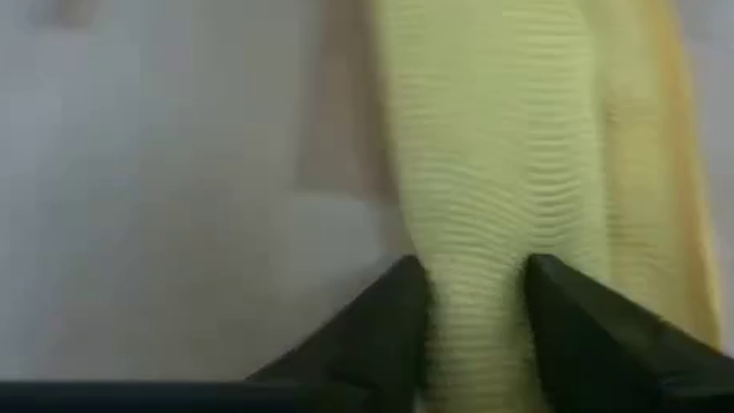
Out of point [383, 374] and point [663, 104], which one is the farther away? -> Point [663, 104] is the farther one.
camera to point [229, 287] distance pls
Roughly is fine. -> Around 10 centimetres.
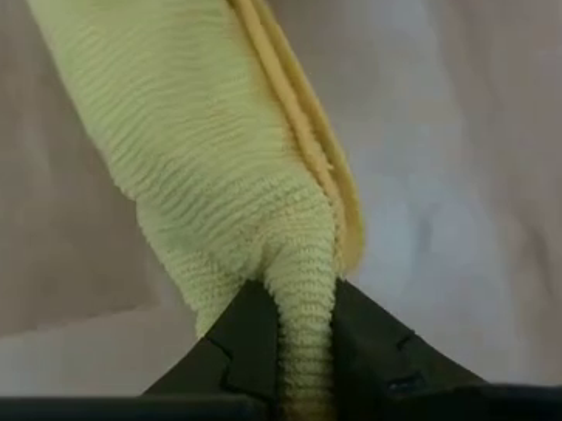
Out of point [58, 175] and point [150, 70], which one is the farther away? -> Point [58, 175] is the farther one.
camera to point [185, 132] distance pls
Roughly is fine. -> Around 10 centimetres.
